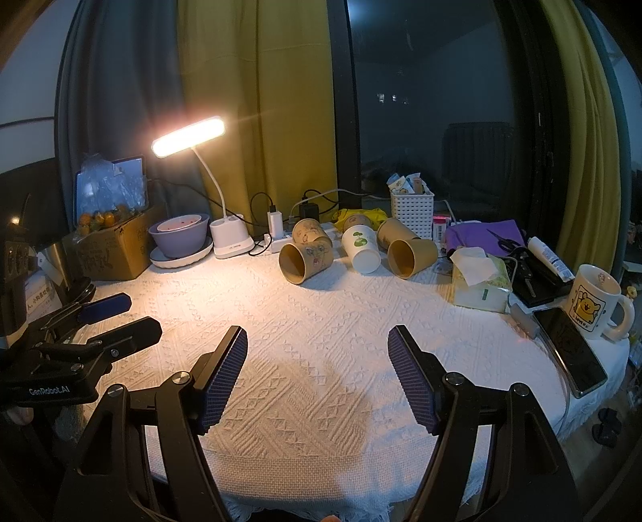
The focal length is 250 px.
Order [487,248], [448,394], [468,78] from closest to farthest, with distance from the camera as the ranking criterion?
1. [448,394]
2. [487,248]
3. [468,78]

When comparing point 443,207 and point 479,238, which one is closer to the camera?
point 479,238

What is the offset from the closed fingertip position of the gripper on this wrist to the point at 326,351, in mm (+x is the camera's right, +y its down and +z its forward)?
(9, 69, 156)

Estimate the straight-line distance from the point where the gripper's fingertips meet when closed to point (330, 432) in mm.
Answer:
130

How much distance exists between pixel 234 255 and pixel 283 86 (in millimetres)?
417

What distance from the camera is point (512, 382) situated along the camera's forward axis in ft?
0.610

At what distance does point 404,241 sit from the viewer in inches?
15.66

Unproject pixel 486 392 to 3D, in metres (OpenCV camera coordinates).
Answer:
(0.062, 0.047, 0.066)

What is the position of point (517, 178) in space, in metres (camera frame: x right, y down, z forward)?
(0.861, -0.367, 0.759)

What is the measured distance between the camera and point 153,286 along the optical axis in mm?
437

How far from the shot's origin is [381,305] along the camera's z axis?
14.08 inches

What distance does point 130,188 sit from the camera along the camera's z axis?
0.491 m

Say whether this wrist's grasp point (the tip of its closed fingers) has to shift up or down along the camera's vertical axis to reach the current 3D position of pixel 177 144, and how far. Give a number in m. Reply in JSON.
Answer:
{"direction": "up", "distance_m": 0.266}

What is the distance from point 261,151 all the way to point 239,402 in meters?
0.534

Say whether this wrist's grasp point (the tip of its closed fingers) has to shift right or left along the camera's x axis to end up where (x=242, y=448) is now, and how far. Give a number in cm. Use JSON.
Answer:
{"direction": "left", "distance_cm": 6.9}

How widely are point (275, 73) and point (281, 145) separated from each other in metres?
0.183

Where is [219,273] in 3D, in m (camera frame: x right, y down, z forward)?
(-0.205, 0.020, 0.489)

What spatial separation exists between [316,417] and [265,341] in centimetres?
13.2

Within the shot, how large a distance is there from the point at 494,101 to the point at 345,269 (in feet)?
3.014

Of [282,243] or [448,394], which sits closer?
[448,394]

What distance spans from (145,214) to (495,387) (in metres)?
0.753

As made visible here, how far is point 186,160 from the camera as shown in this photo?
20.77 inches

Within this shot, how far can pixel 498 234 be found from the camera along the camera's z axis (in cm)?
45.3

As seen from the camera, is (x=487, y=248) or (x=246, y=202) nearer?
(x=487, y=248)

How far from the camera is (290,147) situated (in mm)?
540

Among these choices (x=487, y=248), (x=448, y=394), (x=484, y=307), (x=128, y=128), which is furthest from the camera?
(x=128, y=128)

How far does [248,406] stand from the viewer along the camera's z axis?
0.705ft
